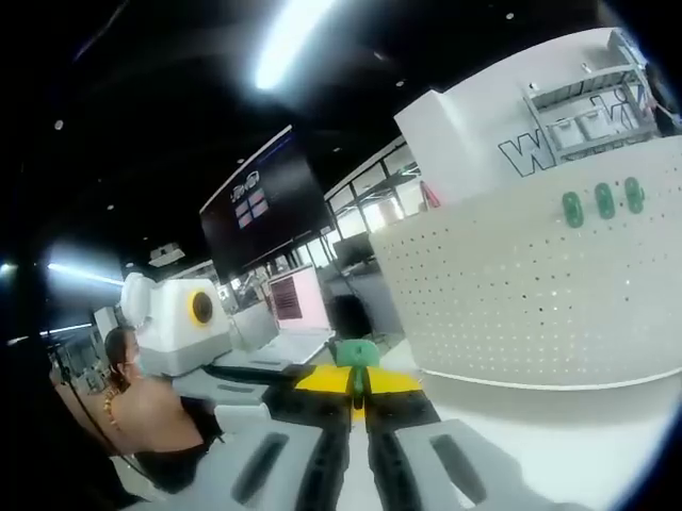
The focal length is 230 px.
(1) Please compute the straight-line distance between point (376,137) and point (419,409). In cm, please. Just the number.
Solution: 382.9
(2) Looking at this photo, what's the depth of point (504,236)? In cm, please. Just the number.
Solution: 26.7
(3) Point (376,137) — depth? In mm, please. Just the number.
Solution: 3269
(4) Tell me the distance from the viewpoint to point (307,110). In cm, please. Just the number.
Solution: 211.4
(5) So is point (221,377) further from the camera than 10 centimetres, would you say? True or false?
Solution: True
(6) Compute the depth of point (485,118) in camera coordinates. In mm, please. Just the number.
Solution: 1930
